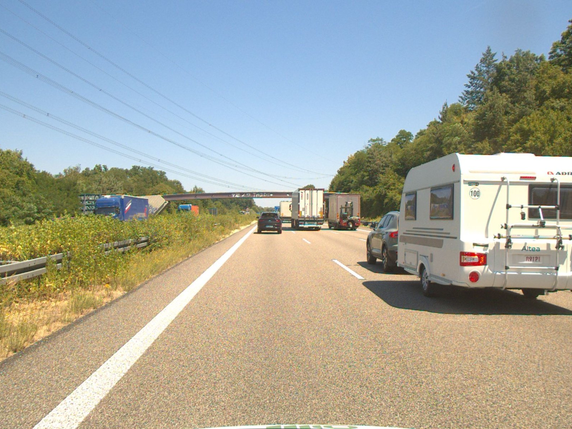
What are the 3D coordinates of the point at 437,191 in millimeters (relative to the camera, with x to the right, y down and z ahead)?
(2761, -394, 10576)

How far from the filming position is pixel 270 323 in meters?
8.22

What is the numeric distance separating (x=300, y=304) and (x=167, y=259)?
7.99 metres

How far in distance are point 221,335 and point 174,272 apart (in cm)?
784

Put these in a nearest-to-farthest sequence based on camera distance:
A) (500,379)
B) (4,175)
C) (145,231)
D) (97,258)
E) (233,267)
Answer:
1. (500,379)
2. (97,258)
3. (233,267)
4. (145,231)
5. (4,175)

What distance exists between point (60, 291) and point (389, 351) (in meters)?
5.65

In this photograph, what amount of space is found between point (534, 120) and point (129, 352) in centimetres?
3773

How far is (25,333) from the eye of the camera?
7065mm

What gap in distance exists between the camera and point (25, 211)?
6571 cm

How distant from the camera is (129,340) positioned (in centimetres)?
696

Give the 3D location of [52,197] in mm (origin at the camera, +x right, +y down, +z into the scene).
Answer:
(-29297, -2012, 72176)

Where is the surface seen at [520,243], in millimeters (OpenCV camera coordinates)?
(3241, 389, 7996)

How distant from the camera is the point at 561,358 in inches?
247

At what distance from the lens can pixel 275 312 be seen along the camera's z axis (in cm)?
907

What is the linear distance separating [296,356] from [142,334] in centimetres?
224

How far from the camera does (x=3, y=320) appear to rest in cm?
713

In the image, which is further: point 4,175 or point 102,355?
point 4,175

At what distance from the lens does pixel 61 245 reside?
444 inches

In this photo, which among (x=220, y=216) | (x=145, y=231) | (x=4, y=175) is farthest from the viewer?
(x=4, y=175)

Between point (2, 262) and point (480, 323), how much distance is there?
25.5 feet

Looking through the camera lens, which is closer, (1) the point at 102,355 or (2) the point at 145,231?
(1) the point at 102,355

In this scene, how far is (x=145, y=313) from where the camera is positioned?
888 cm

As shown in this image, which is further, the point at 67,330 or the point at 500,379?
the point at 67,330
